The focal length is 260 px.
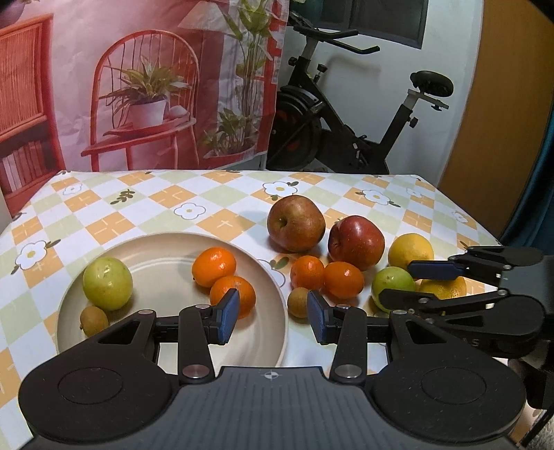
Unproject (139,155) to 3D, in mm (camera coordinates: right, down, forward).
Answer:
(-448, -261, 760)

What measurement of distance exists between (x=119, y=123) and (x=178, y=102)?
0.237 meters

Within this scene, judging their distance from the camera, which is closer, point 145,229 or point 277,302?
point 277,302

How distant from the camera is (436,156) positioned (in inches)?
46.49

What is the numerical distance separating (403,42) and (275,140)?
3.201ft

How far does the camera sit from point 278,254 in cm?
29.3

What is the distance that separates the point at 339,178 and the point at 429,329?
448mm

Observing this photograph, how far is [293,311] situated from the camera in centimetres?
21.9

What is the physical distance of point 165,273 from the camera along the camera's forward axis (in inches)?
9.34

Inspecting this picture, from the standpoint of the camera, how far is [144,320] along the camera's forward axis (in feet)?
0.274

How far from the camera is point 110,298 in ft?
0.579

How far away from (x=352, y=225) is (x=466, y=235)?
30.9cm

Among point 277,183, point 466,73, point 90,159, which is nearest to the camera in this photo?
point 277,183

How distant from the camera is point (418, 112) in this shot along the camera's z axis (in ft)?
3.705

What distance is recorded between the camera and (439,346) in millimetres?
63

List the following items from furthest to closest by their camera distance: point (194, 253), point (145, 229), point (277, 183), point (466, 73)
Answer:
point (466, 73) → point (277, 183) → point (145, 229) → point (194, 253)

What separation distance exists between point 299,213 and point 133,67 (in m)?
0.719

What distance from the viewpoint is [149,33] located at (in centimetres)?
53.9

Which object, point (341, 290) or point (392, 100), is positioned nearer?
point (341, 290)

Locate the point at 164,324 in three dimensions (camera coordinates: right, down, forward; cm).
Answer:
(-4.1, 3.4, 8.7)

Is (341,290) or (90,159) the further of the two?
(90,159)

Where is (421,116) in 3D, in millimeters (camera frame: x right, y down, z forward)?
(809, -635, 1130)

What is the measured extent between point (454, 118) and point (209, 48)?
48.31 inches
